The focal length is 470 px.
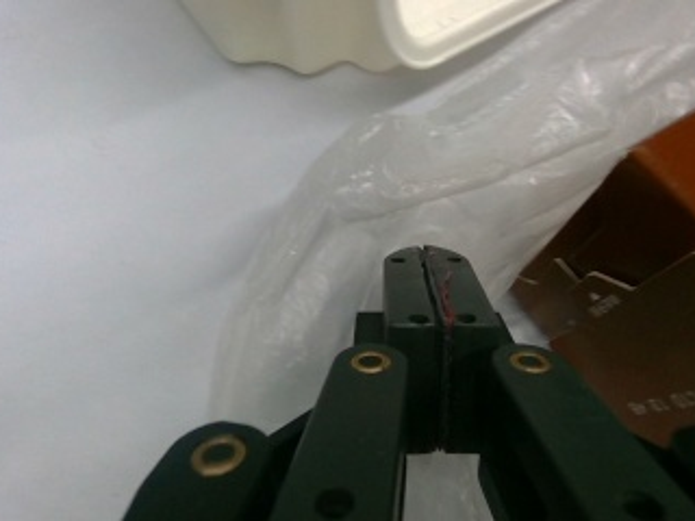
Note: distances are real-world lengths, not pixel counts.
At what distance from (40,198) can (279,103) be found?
67mm

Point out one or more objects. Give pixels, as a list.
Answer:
- film (459, 163)

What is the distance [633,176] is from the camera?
67mm

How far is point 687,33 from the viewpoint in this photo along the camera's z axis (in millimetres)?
152

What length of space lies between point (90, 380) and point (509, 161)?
10.9cm

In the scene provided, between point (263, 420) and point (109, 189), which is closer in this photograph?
point (263, 420)

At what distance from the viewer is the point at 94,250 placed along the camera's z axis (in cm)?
11.9

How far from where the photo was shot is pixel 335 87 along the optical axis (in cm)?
14.0

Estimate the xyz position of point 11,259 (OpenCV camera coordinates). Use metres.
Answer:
(-0.080, 0.000, 0.118)

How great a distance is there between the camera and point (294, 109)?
0.136 meters

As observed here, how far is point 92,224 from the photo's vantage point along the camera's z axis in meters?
0.121

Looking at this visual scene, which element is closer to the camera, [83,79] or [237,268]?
[237,268]

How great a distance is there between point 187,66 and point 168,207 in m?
0.048

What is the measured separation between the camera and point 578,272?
86 millimetres

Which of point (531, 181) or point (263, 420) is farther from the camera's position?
point (531, 181)

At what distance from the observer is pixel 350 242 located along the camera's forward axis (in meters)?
0.105

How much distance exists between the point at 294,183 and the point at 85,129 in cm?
6.0

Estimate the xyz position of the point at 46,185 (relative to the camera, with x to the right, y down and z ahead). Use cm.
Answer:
(-7.7, -1.9, 12.6)
